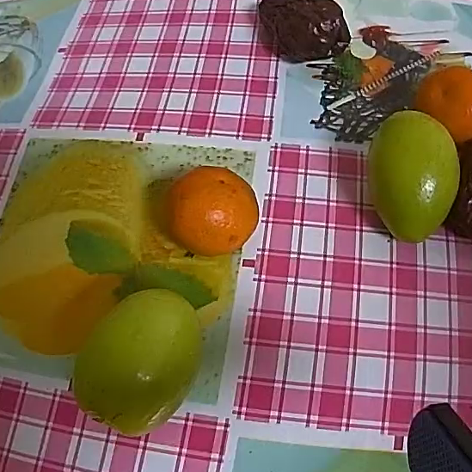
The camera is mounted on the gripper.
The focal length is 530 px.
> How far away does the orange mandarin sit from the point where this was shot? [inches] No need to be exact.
about 8 inches
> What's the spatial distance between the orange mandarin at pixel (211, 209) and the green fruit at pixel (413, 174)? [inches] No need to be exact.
about 3 inches
